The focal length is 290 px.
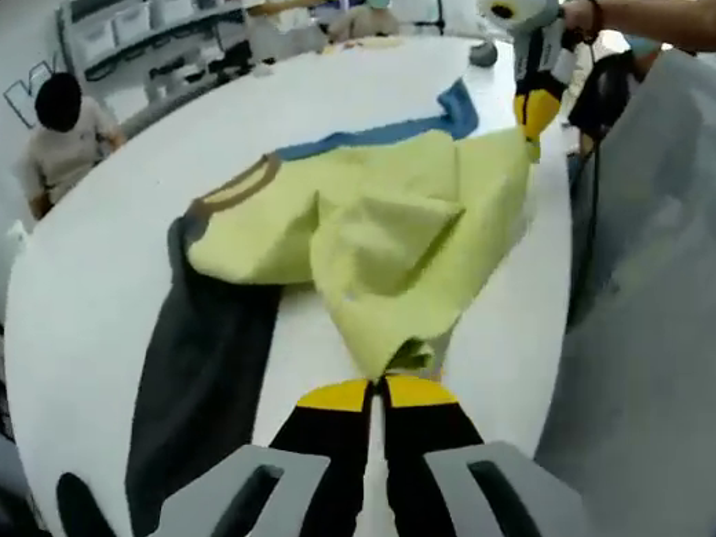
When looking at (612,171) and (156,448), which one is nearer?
(156,448)

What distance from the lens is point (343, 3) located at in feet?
8.136

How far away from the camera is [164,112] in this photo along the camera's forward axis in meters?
1.761

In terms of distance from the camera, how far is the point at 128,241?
1.049 ft

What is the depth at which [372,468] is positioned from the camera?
0.477 feet

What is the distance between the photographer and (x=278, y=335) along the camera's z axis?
212mm

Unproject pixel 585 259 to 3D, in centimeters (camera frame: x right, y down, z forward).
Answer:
(20.8, -0.4, 20.9)

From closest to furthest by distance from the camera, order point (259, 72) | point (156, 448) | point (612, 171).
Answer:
point (156, 448)
point (612, 171)
point (259, 72)

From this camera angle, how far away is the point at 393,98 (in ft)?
1.717

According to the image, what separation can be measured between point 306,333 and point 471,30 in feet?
12.058

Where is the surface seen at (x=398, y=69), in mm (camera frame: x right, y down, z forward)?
(115, -585, 718)

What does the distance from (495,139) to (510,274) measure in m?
0.131

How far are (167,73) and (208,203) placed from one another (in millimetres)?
2703

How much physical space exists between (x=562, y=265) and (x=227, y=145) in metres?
0.539

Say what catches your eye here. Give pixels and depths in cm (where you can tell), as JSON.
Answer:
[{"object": "long white worktop", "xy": [102, 288]}, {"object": "tan collar", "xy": [238, 186], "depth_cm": 34.8}]

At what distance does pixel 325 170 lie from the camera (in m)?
0.341

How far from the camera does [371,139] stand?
0.392 m

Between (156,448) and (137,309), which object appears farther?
(137,309)
